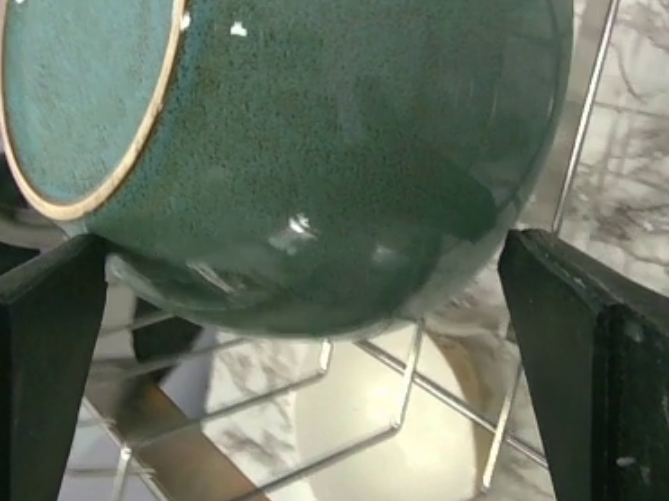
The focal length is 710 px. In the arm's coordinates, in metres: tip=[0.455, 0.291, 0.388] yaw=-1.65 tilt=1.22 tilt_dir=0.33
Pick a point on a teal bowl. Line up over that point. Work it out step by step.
Teal bowl: at (287, 24)
Where the gripper would land: (308, 241)
Gap right in the image ≈ 0.026 m (measured parallel to the ground, though from here the point appears left of the landing spot)
Gap up in the image ≈ 0.035 m
Image right, in the arm's axes = (cos(yaw), sin(yaw)) = (cos(-1.65), sin(-1.65)) = (-0.079, -0.997)
Image up, in the arm's axes = (-sin(yaw), cos(yaw)) = (0.997, -0.079)
Move = gap right * image right + gap up * image up = 0.026 * (-0.079, -0.997) + 0.035 * (0.997, -0.079) = (0.033, -0.029) m
Goal = tip + move = (0.455, 0.291) + (0.033, -0.029) = (0.488, 0.262) m
Distance to move = sqrt(0.033^2 + (-0.029)^2) = 0.044 m
Lined up before the move (within 0.02 m)? 0.044 >= 0.02, so no
